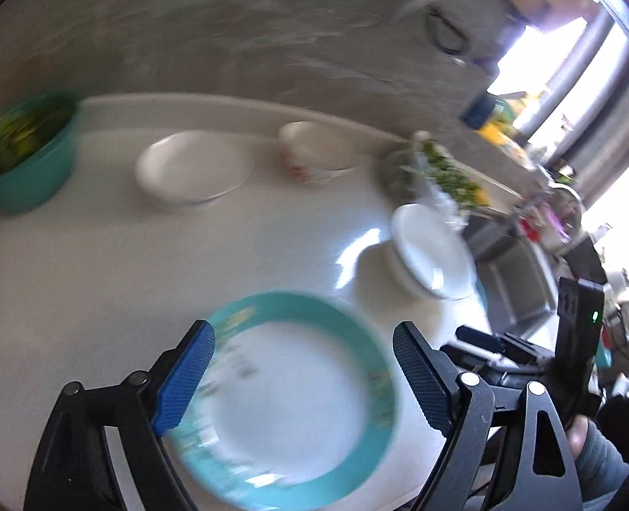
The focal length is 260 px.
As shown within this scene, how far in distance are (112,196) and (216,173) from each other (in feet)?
0.515

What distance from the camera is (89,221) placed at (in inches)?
9.69

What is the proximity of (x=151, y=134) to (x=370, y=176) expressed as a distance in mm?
428

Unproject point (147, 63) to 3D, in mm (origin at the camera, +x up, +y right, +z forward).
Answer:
(302, -258, 262)

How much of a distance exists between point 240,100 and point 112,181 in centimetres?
24.3

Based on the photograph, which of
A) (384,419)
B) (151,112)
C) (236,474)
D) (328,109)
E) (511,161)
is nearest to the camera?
(236,474)

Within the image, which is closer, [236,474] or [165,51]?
[236,474]

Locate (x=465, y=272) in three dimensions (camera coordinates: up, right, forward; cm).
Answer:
(-3.0, 27.3, 41.8)

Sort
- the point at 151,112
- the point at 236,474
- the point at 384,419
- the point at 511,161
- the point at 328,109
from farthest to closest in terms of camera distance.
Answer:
the point at 511,161
the point at 328,109
the point at 151,112
the point at 384,419
the point at 236,474

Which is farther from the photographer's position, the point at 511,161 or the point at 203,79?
the point at 511,161

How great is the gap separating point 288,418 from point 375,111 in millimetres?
539

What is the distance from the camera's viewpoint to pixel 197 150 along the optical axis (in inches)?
12.77

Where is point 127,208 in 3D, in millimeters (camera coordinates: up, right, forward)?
(63, -248, 280)

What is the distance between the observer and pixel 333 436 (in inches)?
9.82

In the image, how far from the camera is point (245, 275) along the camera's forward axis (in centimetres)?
31.0

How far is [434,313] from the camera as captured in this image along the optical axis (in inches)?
15.16

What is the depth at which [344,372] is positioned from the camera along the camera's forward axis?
11.55 inches

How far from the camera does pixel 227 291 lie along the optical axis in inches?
11.44

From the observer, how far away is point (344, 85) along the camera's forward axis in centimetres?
40.0

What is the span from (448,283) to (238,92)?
483mm

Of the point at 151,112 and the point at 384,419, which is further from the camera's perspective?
the point at 151,112

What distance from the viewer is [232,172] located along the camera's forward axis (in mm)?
331

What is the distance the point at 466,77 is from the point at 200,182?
0.574 m
